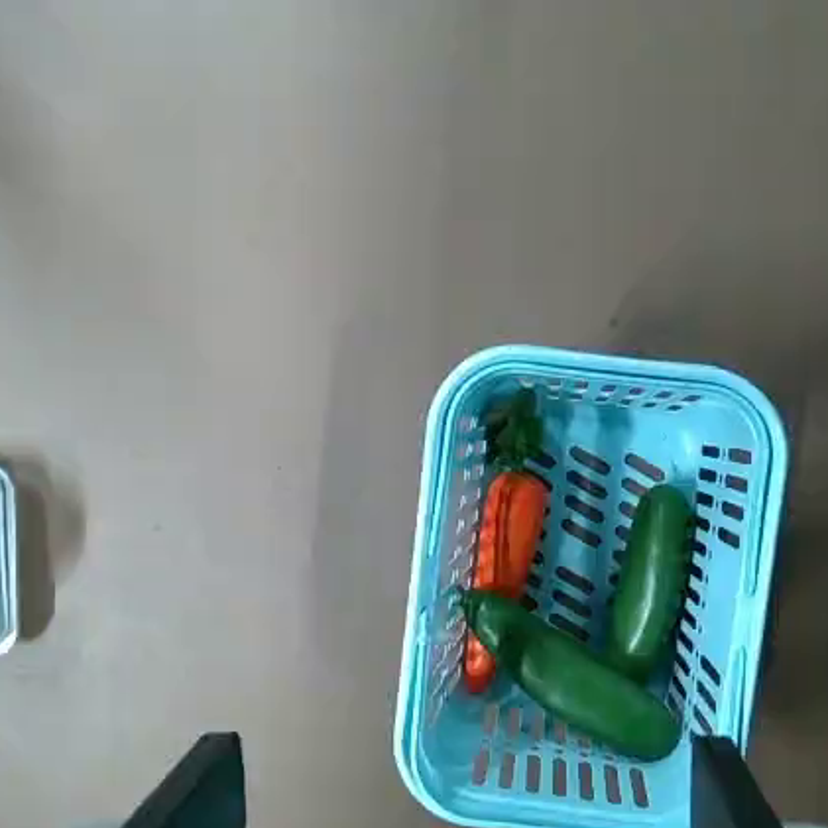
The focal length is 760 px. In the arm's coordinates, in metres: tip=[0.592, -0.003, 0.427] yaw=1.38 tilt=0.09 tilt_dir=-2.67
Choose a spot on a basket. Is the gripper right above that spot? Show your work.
Basket: at (486, 762)
Where the gripper would land: (534, 527)
Gap right in the image ≈ -0.029 m
Gap up in the image ≈ -0.144 m
Image right, in the arm's axes = (cos(yaw), sin(yaw)) = (cos(1.38), sin(1.38)) = (0.190, 0.982)
Image up, in the arm's axes = (-sin(yaw), cos(yaw)) = (-0.982, 0.190)
Move = gap right × image right + gap up × image up = -0.029 × (0.190, 0.982) + (-0.144) × (-0.982, 0.190) = (0.136, -0.056) m
New position = tip + move = (0.592, -0.003) + (0.136, -0.056) = (0.728, -0.059) m
Length of the move = √(0.136² + (-0.056)²) = 0.147 m
Lined up (within 0.02 m)? 0.147 ≥ 0.02, so no
